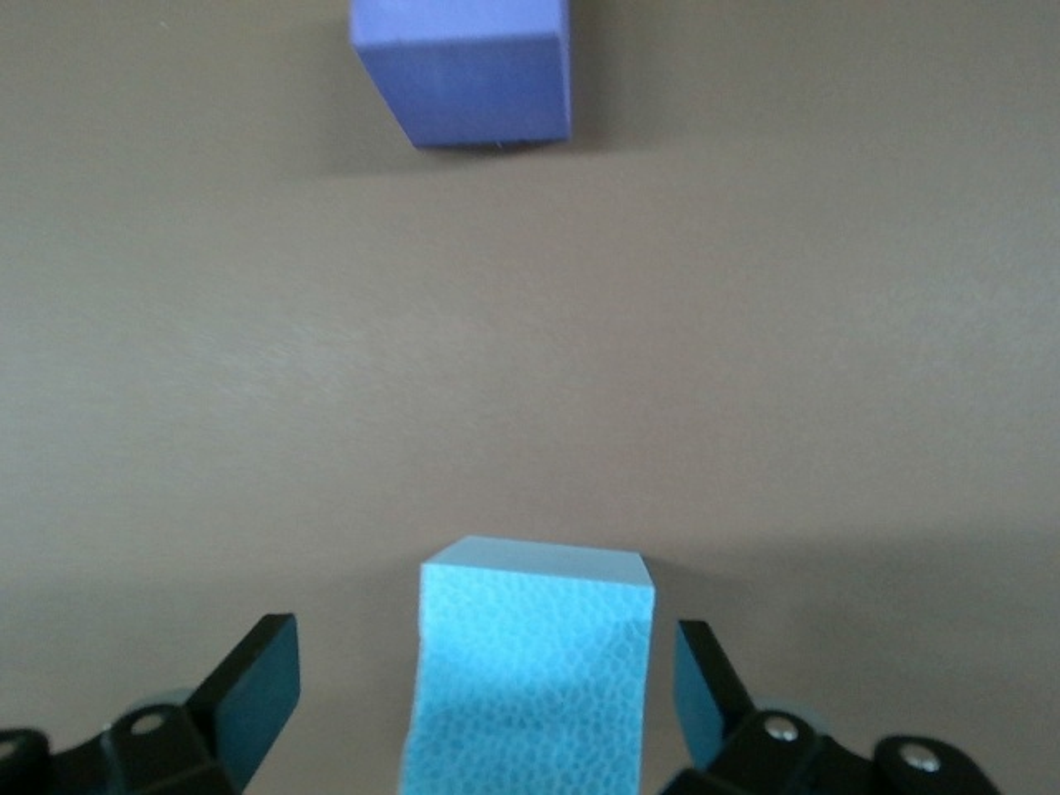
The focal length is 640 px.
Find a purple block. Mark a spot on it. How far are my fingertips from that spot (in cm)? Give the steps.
Where the fingertips would meet: pixel (491, 633), depth ~ 16.4 cm
Purple block: pixel (466, 68), depth ~ 18.6 cm
Ahead = object depth - fingertip depth = 18.6 - 16.4 = 2.2 cm
Right of the fingertips ~ -0.9 cm
Down from the fingertips ~ -15.6 cm
Total distance = sqrt(ahead**2 + right**2 + down**2) = sqrt(2.2**2 + (-0.9)**2 + (-15.6)**2) = 15.8 cm
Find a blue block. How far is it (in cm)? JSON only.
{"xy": [530, 664], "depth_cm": 16.1}
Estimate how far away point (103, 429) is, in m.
0.24
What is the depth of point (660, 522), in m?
0.22
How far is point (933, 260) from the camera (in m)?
0.22
